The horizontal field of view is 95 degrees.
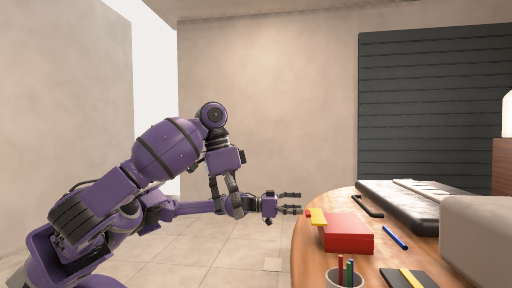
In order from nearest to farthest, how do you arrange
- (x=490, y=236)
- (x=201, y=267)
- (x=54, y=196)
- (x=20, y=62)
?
(x=490, y=236)
(x=201, y=267)
(x=20, y=62)
(x=54, y=196)

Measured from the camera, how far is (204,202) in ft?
3.991

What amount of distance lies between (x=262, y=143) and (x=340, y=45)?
5.781ft

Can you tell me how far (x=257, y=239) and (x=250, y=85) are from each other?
2119mm

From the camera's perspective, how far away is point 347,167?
332.6 cm

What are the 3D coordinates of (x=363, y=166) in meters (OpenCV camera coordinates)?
(1.477, 0.309, 3.219)

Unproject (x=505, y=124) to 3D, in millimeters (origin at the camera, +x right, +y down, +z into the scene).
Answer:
(2466, -193, 2315)

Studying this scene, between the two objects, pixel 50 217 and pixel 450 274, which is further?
pixel 450 274

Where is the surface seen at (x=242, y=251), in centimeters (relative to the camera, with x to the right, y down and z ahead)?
(-13.6, 108.6, 236.7)

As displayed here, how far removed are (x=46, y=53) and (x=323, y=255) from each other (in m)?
3.541

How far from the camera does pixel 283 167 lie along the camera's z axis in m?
3.451

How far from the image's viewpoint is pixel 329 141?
334.7 centimetres

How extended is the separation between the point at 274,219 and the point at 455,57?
3.177 m

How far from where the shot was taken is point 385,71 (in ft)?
10.294

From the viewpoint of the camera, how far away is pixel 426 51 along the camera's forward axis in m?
3.060

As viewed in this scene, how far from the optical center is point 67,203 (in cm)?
43.9

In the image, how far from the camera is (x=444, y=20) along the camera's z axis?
3.090 m

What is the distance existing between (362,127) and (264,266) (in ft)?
7.221

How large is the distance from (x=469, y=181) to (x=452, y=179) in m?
0.201

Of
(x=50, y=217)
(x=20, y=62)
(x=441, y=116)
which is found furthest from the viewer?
(x=441, y=116)

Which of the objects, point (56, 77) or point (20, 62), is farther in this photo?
point (56, 77)

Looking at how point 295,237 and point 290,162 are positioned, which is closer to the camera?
point 295,237

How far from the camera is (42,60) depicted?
2.644 meters
